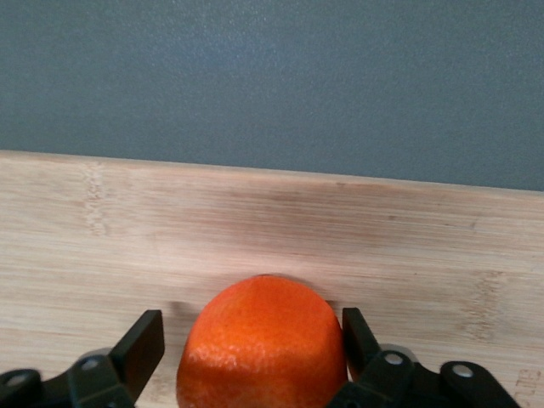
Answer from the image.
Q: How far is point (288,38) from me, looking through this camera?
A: About 0.14 meters.
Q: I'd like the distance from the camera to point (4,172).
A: Maybe 0.15 meters.
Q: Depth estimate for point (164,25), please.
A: Around 0.14 meters.
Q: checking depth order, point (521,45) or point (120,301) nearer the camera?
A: Looks like point (521,45).
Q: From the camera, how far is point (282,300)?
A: The camera is 0.13 meters from point (282,300).
